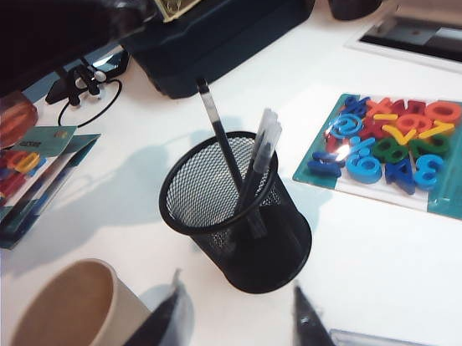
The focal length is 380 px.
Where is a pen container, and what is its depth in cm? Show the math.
Pixel: (197, 193)
Edges: (184, 155), (303, 265)
Apparent span = sqrt((303 - 184)^2 + (265 - 155)^2) = 162 px
Physical span ≈ 12.8 cm
Distance from the camera = focal length * physical span / apparent span = 380 * 12.8 / 162 = 30.0 cm
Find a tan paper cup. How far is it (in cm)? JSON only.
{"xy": [84, 307], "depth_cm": 27.7}
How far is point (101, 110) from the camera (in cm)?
62.7
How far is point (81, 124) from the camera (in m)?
0.615
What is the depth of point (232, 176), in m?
0.306
